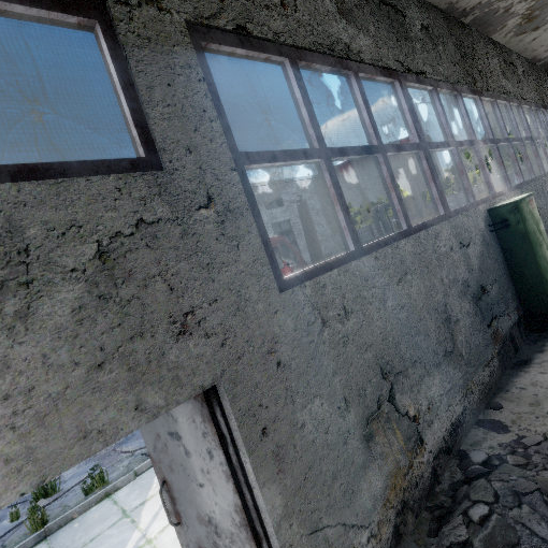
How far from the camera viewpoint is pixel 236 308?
264 centimetres

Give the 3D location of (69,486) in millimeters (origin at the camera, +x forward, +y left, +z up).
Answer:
(6867, 4188, -4323)

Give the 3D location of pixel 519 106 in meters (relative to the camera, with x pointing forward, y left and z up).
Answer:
(10.87, -7.49, 5.13)

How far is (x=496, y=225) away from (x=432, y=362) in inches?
152

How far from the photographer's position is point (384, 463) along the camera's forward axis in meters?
3.38

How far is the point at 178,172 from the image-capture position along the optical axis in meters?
2.55

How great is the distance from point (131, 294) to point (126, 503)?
5.34 meters

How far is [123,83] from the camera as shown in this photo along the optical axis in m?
2.44

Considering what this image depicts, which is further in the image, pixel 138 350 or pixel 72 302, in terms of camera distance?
pixel 138 350

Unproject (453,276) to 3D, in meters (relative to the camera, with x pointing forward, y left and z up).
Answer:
(5.23, -2.64, -0.04)

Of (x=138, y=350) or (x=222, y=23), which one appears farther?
(x=222, y=23)

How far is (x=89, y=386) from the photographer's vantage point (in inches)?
74.7

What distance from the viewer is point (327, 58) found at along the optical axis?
14.1 feet

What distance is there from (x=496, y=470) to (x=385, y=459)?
4.38ft

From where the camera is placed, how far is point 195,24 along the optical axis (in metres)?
2.99

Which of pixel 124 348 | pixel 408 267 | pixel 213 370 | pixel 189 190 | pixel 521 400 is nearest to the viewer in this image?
pixel 124 348

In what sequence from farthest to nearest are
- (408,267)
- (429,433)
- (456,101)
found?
(456,101) > (408,267) > (429,433)

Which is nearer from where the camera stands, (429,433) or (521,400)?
(429,433)

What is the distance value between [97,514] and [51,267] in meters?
5.76

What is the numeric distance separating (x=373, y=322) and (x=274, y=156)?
200 centimetres

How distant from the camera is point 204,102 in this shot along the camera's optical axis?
9.32 feet

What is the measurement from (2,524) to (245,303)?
292 inches

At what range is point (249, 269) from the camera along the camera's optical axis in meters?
2.80
